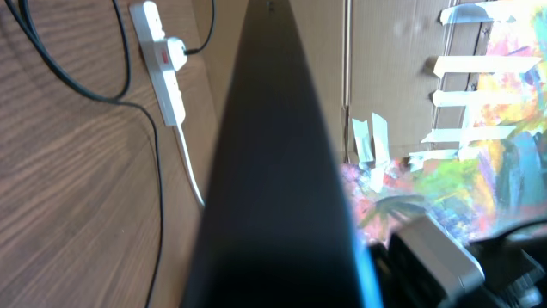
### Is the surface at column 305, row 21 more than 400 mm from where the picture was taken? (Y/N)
Y

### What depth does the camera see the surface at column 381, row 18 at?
809 mm

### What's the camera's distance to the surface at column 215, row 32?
813 mm

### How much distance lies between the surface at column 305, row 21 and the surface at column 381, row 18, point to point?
222 mm

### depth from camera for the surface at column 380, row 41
839 mm

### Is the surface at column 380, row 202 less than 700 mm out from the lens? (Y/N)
N

